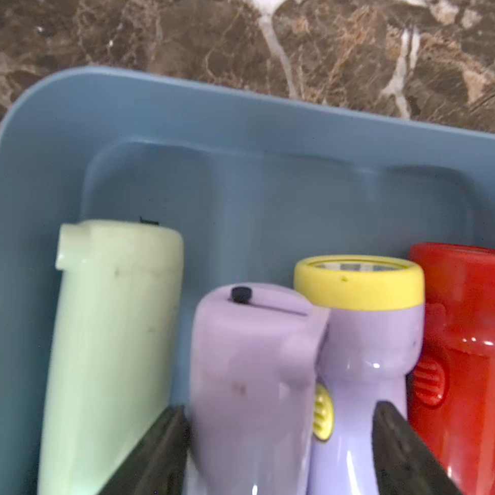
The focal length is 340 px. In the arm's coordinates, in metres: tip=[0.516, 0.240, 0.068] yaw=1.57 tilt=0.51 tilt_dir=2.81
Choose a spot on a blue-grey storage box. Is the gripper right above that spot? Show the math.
Blue-grey storage box: pixel (268, 163)
Going straight down, the gripper lands at: (281, 423)
Gap right in the picture ≈ 0.002 m
Gap up in the picture ≈ 0.077 m
Picture right, in the arm's axes = (cos(yaw), sin(yaw)) = (cos(1.57), sin(1.57)) = (0.001, 1.000)
Picture up, in the arm's axes = (-sin(yaw), cos(yaw)) = (-1.000, 0.001)
Move = gap right · picture right + gap up · picture up = 0.002 · (0.001, 1.000) + 0.077 · (-1.000, 0.001) = (-0.077, 0.002) m
Target = tip + move = (0.516, 0.240) + (-0.077, 0.002) = (0.439, 0.242) m
Length of the move = √((-0.077)² + 0.002²) = 0.077 m
Lined up (within 0.02 m)? 0.077 ≥ 0.02, so no
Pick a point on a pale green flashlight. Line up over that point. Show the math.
Pale green flashlight: pixel (108, 338)
Going straight down, the gripper lands at: (281, 423)
Gap right in the picture ≈ -0.048 m
Gap up in the picture ≈ 0.022 m
Picture right, in the arm's axes = (cos(yaw), sin(yaw)) = (cos(1.57), sin(1.57)) = (0.001, 1.000)
Picture up, in the arm's axes = (-sin(yaw), cos(yaw)) = (-1.000, 0.001)
Move = gap right · picture right + gap up · picture up = -0.048 · (0.001, 1.000) + 0.022 · (-1.000, 0.001) = (-0.022, -0.048) m
Target = tip + move = (0.516, 0.240) + (-0.022, -0.048) = (0.494, 0.192) m
Length of the move = √((-0.022)² + (-0.048)²) = 0.053 m
Lined up already (within 0.02 m)? 0.053 ≥ 0.02, so no
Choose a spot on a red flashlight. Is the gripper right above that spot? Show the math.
Red flashlight: pixel (473, 338)
Going straight down, the gripper lands at: (281, 423)
Gap right in the picture ≈ 0.070 m
Gap up in the picture ≈ 0.017 m
Picture right, in the arm's axes = (cos(yaw), sin(yaw)) = (cos(1.57), sin(1.57)) = (0.001, 1.000)
Picture up, in the arm's axes = (-sin(yaw), cos(yaw)) = (-1.000, 0.001)
Move = gap right · picture right + gap up · picture up = 0.070 · (0.001, 1.000) + 0.017 · (-1.000, 0.001) = (-0.017, 0.070) m
Target = tip + move = (0.516, 0.240) + (-0.017, 0.070) = (0.499, 0.310) m
Length of the move = √((-0.017)² + 0.070²) = 0.072 m
Lined up (within 0.02 m)? 0.072 ≥ 0.02, so no
